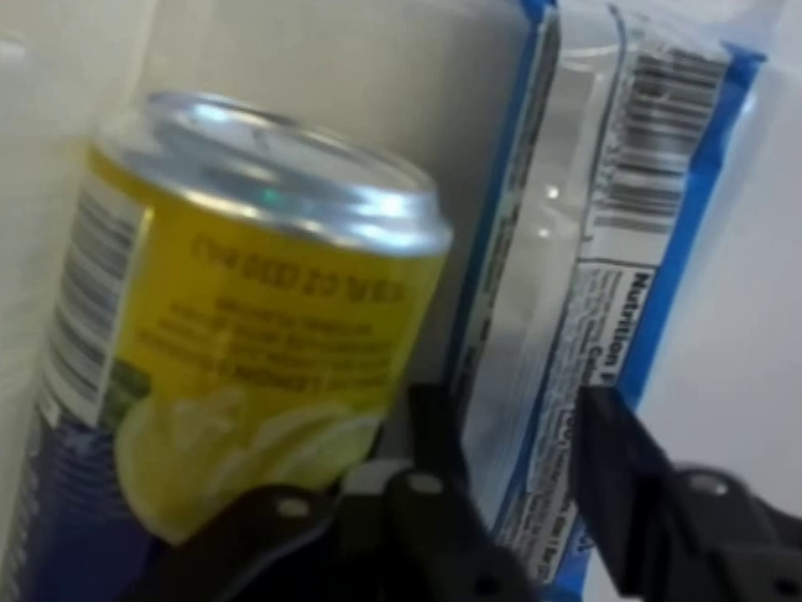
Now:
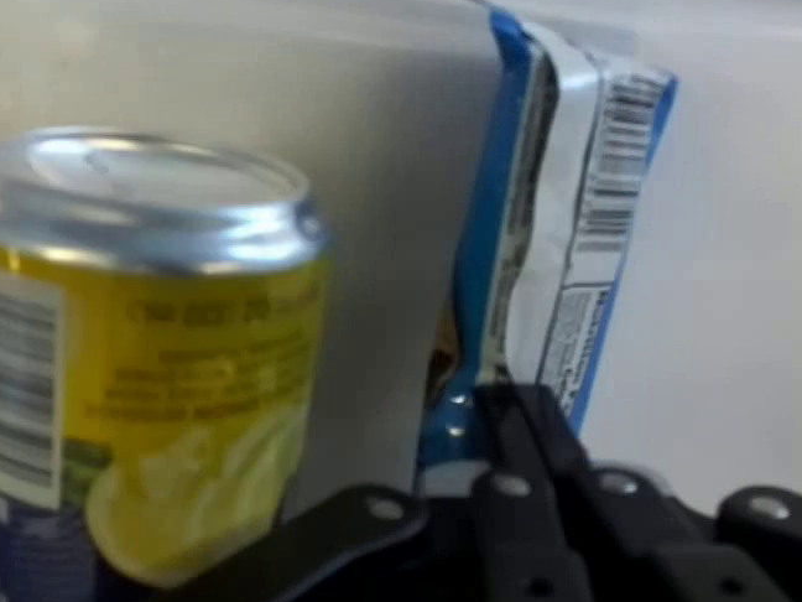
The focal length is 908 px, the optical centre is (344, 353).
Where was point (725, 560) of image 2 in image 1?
on the gripper
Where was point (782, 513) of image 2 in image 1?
on the gripper
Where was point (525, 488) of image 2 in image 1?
on the gripper
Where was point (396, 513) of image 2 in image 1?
on the gripper
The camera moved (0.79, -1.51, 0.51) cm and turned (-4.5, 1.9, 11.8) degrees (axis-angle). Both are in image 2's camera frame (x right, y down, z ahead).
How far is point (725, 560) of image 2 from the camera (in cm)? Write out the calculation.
Same point in image 1: it moves with the camera, so can't triangulate
Depth by eye ≈ 10.2 cm
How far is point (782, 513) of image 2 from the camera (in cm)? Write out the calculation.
Same point in image 1: it moves with the camera, so can't triangulate
Depth by eye ≈ 11.7 cm
